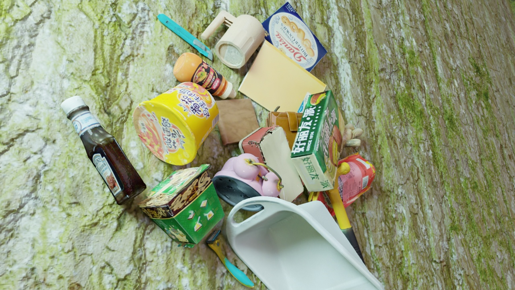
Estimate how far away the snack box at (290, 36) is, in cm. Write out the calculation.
Edges: (271, 14), (315, 66)
True size across the line of sight ~ 18.2 cm
Size in pixels = sqrt((315 - 271)**2 + (66 - 14)**2) = 68 px
Focal length ~ 370 px
Depth = focal length * true size / size in pixels = 370 * 18.2 / 68 = 99.0 cm
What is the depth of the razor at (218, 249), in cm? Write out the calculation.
Edges: (214, 231), (250, 287)
True size across the line of sight ~ 13.2 cm
Size in pixels = sqrt((250 - 214)**2 + (287 - 231)**2) = 67 px
Depth = focal length * true size / size in pixels = 370 * 13.2 / 67 = 72.9 cm
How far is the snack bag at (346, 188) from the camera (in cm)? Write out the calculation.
Edges: (367, 160), (325, 207)
True size across the line of sight ~ 15.9 cm
Size in pixels = sqrt((367 - 325)**2 + (207 - 160)**2) = 63 px
Depth = focal length * true size / size in pixels = 370 * 15.9 / 63 = 93.4 cm
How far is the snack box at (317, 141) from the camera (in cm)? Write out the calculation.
Edges: (329, 90), (308, 191)
True size across the line of sight ~ 24.1 cm
Size in pixels = sqrt((329 - 308)**2 + (191 - 90)**2) = 103 px
Depth = focal length * true size / size in pixels = 370 * 24.1 / 103 = 86.6 cm
